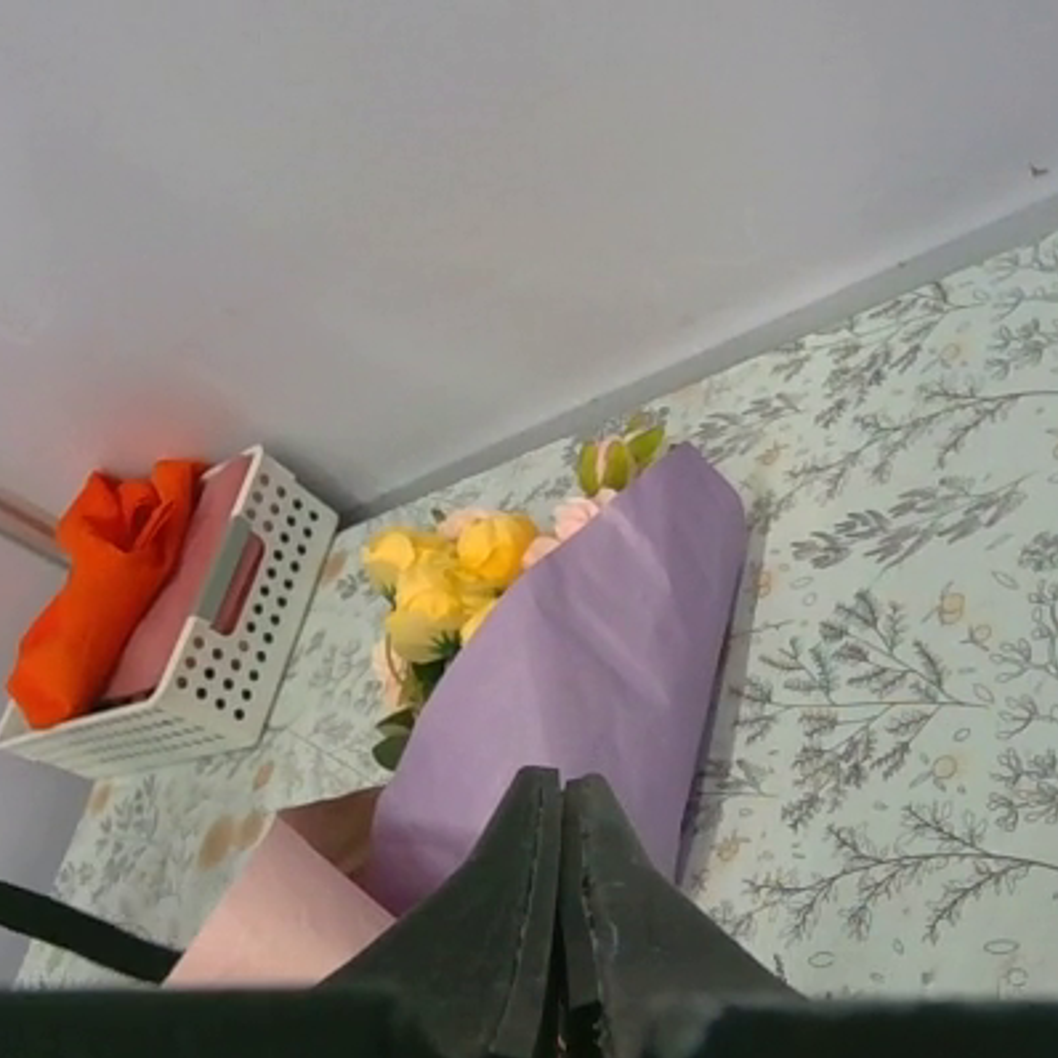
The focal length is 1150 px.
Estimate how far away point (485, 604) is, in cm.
53.7
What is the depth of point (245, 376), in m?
0.762
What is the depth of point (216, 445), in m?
0.845
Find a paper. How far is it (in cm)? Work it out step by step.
Position in the image: (580, 689)
Edge pixels: (453, 661), (708, 715)
Apparent size = sqrt((708 - 453)^2 + (715 - 661)^2) = 261 px
Real size: about 10.6 cm
Distance = focal length * real size / apparent size = 1150 * 10.6 / 261 = 46.7 cm
